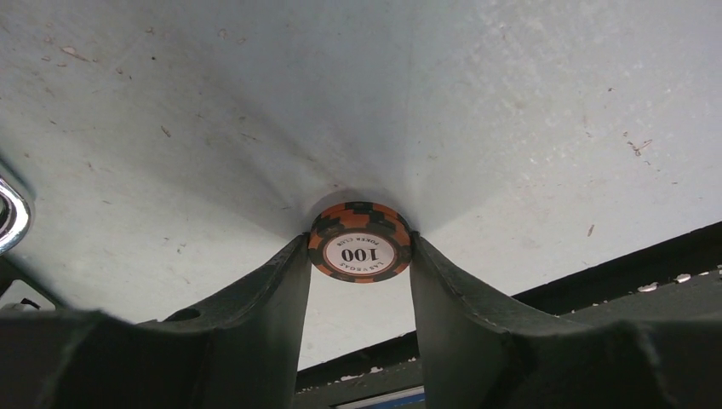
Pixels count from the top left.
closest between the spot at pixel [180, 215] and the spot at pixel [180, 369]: the spot at pixel [180, 369]
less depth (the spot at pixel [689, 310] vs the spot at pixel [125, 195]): the spot at pixel [125, 195]
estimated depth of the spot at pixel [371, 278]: 14.6 centimeters
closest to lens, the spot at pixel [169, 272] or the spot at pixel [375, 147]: the spot at pixel [375, 147]
